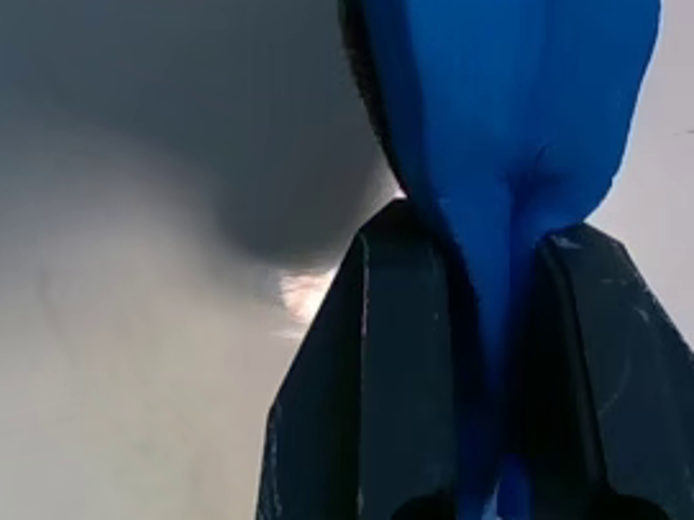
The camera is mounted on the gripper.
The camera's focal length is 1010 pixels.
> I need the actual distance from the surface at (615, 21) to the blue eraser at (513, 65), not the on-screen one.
13 mm
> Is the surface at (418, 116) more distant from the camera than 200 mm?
No
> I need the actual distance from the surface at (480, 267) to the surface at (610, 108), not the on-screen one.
24 mm
